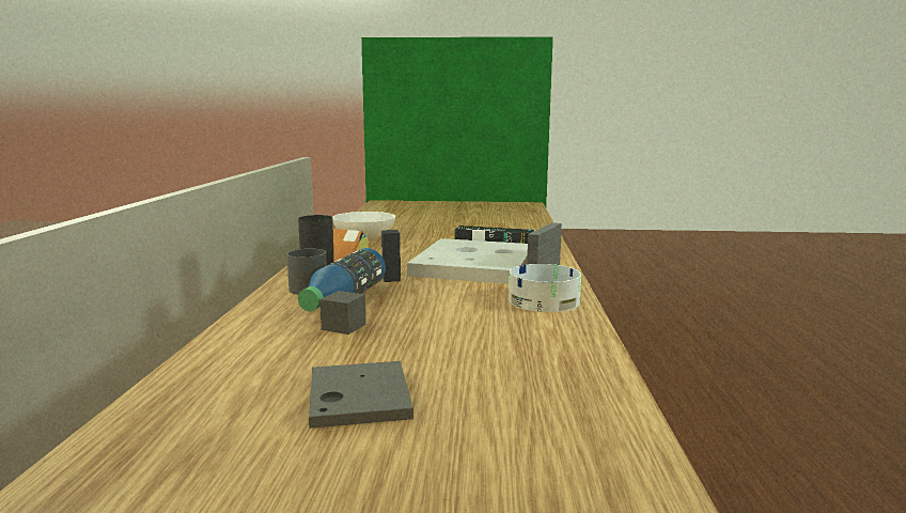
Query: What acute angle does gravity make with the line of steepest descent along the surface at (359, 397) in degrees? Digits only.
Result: 90
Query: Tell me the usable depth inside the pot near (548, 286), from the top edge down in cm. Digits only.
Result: 4.1
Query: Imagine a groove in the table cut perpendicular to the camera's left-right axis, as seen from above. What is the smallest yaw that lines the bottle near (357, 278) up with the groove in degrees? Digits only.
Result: 17
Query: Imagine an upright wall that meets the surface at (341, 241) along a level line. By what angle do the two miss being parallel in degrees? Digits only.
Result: 53
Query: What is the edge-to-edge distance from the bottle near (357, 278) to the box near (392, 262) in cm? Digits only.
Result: 1.9
